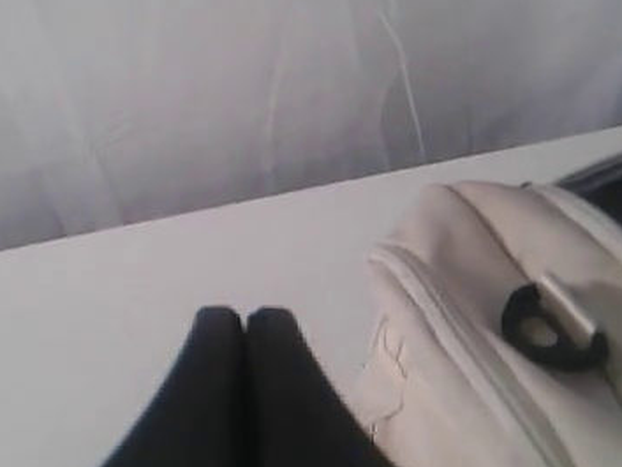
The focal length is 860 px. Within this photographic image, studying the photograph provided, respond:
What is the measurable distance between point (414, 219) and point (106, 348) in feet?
1.166

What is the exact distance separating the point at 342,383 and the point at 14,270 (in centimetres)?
35.3

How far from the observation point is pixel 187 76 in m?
0.776

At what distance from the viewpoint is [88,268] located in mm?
764

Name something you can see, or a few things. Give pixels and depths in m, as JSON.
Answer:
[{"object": "black clip", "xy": [548, 323], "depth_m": 0.318}]

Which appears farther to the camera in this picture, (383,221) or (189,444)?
(383,221)

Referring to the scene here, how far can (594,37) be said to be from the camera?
785mm

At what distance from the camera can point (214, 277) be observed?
28.34 inches

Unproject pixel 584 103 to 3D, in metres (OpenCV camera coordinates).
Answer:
(0.252, -0.122, 0.824)

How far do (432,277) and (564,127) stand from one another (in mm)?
550

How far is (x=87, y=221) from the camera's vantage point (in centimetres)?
86.0

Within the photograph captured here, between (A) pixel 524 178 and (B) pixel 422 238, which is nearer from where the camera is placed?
(B) pixel 422 238

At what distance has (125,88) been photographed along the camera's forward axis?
77.8 cm

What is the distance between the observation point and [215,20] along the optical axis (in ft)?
2.448

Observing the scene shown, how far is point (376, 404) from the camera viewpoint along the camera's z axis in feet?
1.852

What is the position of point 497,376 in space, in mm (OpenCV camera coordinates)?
(58, 44, 287)

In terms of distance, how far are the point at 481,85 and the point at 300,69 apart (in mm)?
168
